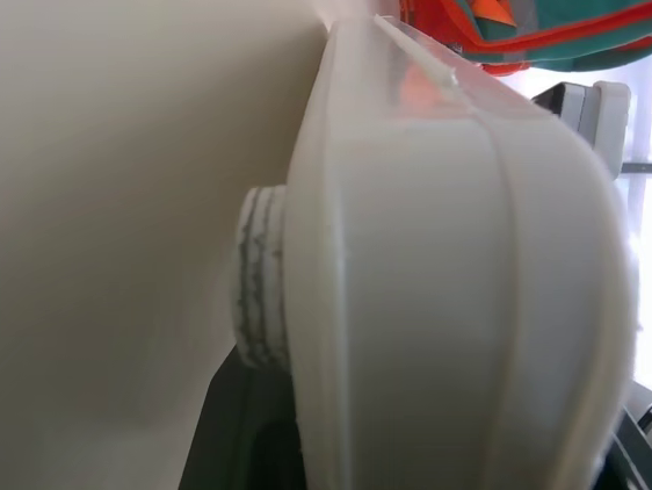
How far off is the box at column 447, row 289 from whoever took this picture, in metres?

0.051 m, roughly.

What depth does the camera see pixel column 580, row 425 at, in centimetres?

I'd say 5.3 cm.

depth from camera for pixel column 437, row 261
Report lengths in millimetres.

It's roughly 51 mm from the lens.

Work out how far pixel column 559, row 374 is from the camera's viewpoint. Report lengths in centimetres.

Around 5.2 cm.

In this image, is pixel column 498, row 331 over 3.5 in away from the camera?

No

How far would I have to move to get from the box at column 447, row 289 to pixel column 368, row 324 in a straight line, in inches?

Just about 0.4 in.

